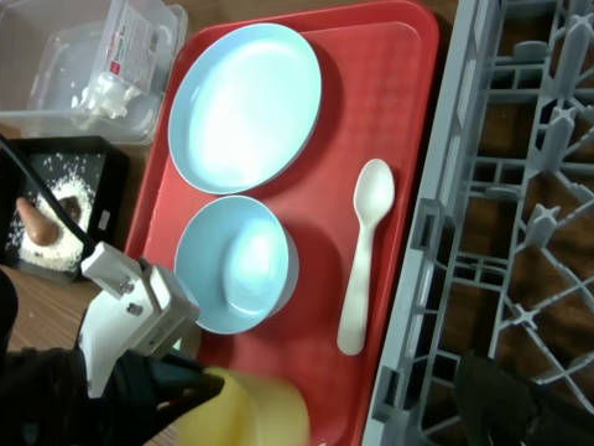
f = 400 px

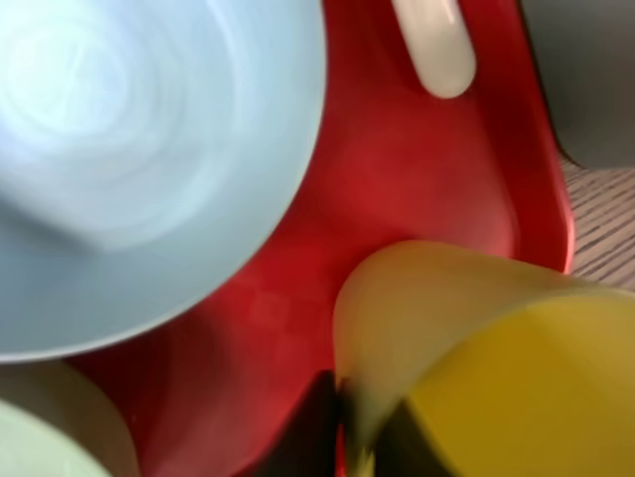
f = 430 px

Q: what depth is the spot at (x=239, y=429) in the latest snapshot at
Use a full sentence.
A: From where the picture was taken, the spot at (x=239, y=429) in the latest snapshot is about 15.4 cm away.
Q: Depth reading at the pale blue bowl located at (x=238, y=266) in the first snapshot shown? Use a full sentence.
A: The camera is separated from the pale blue bowl located at (x=238, y=266) in the first snapshot shown by 38.7 cm.
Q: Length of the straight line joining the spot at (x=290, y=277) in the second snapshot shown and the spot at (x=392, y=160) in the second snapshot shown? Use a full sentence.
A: The spot at (x=290, y=277) in the second snapshot shown and the spot at (x=392, y=160) in the second snapshot shown sit about 5.3 cm from each other.
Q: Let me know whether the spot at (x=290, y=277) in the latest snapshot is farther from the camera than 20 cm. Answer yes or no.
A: No.
